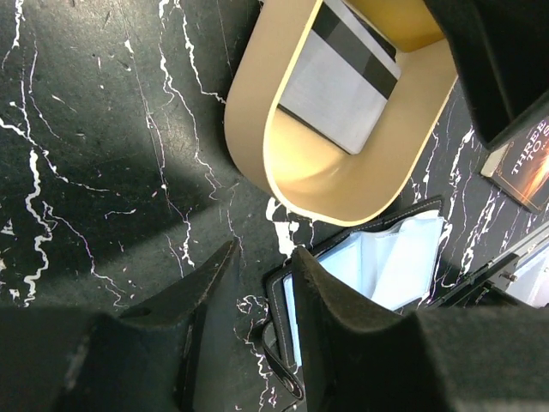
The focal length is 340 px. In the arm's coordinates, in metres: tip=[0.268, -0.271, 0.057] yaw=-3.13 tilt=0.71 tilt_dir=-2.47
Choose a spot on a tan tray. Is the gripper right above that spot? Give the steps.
Tan tray: at (328, 184)
Where the gripper would land: (222, 215)
Offset right in the image ~ 0.062 m
Offset up in the image ~ 0.008 m
Image right, in the arm's axes = (cos(yaw), sin(yaw)) = (cos(-3.13), sin(-3.13)) = (-1.000, -0.012)
Image up, in the arm's axes = (-sin(yaw), cos(yaw)) = (0.012, -1.000)
Move = offset right * image right + offset up * image up = 0.062 * (-1.000, -0.012) + 0.008 * (0.012, -1.000) = (-0.062, -0.009) m
New position = tip + move = (0.268, -0.271) + (-0.062, -0.009) = (0.206, -0.280) m
Length of the move = sqrt((-0.062)**2 + (-0.009)**2) = 0.063 m
Lined up (within 0.02 m)? 0.063 >= 0.02, so no
